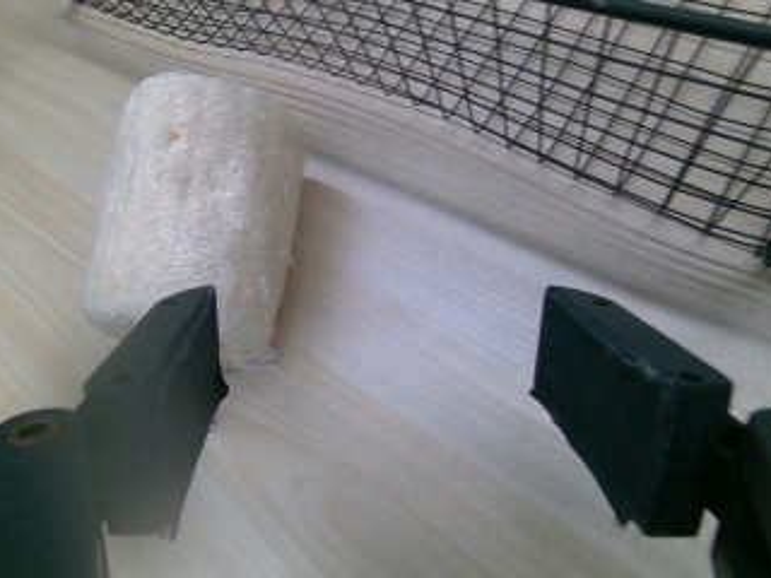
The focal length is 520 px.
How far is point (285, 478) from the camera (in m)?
0.169
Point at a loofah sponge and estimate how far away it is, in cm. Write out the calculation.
Position in the image: (206, 172)
Endpoints: (102, 198), (291, 235)
Apparent size = sqrt((291 - 102)**2 + (235 - 198)**2) = 193 px
Physical size ~ 5.8 cm
Distance from the camera = focal length * physical size / apparent size = 520 * 5.8 / 193 = 15.6 cm
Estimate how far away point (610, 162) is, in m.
0.169
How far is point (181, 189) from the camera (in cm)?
15.0
